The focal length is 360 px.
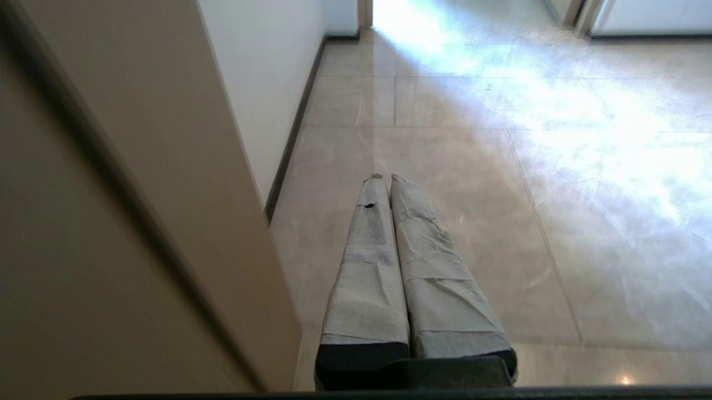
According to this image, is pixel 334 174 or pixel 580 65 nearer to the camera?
pixel 334 174

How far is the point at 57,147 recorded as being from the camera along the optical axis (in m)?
0.20

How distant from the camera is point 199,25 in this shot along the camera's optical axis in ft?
1.11

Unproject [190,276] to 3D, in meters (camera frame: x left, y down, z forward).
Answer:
(0.149, 0.064, 0.326)

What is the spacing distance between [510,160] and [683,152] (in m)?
0.58

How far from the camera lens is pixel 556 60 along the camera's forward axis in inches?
67.83

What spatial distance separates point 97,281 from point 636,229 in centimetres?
120.1

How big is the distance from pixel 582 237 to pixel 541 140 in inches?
17.41

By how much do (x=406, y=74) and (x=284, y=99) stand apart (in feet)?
2.34

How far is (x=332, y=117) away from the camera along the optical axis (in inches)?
56.36

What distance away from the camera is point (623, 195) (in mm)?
1079

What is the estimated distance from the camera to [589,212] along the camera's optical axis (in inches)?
40.83

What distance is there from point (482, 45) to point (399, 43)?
431 millimetres

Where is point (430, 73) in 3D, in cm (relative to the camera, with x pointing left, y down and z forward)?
(-33.8, -60.8, 166.4)

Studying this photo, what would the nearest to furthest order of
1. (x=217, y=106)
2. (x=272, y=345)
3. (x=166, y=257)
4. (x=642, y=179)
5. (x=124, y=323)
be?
(x=124, y=323)
(x=166, y=257)
(x=217, y=106)
(x=272, y=345)
(x=642, y=179)

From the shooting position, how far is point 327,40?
1.95m

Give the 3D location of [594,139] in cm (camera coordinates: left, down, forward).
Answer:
(-84.2, -23.7, 128.0)

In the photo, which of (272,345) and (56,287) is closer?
(56,287)

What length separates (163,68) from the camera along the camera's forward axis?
0.28 m

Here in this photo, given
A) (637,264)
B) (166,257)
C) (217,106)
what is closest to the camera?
(166,257)

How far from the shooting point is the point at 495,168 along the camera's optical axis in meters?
1.19

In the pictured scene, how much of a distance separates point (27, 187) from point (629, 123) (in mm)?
1679
